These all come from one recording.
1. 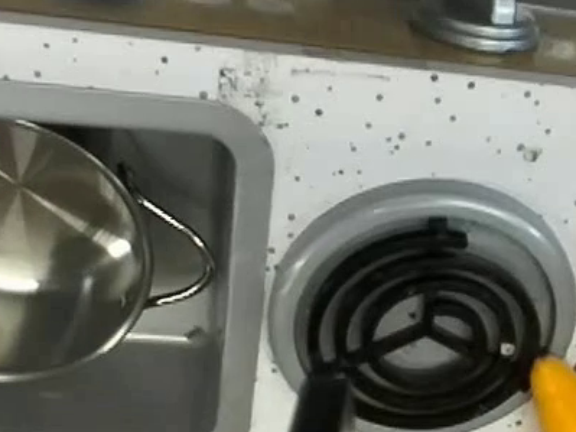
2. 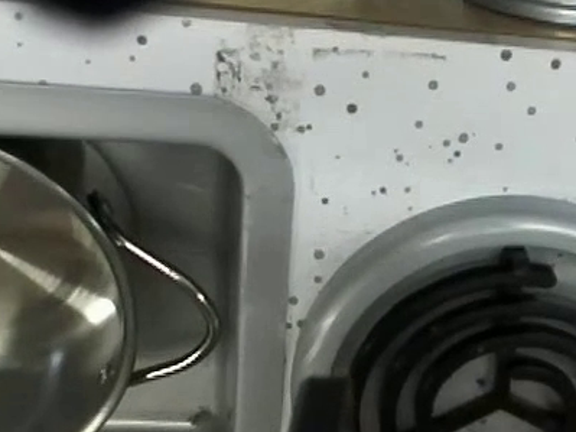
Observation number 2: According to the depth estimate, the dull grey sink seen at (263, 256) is 31 centimetres from the camera.
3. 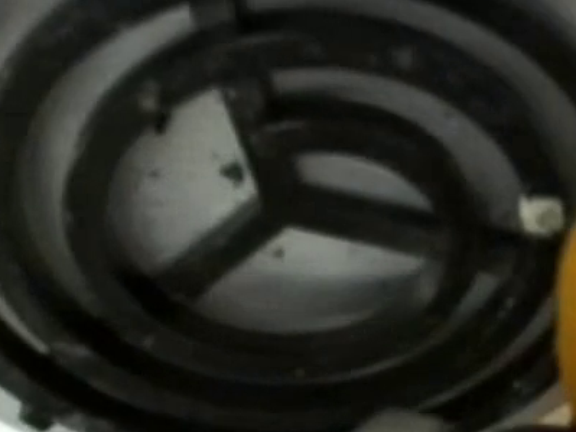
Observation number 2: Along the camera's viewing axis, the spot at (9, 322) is 37 centimetres out.
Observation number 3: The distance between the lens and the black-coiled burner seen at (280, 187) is 15 centimetres.
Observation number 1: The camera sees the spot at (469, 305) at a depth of 44 centimetres.
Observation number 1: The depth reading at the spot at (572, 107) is 40 centimetres.
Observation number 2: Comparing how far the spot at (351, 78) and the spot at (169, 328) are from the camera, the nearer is the spot at (351, 78).
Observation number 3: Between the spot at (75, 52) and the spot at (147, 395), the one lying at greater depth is the spot at (147, 395).
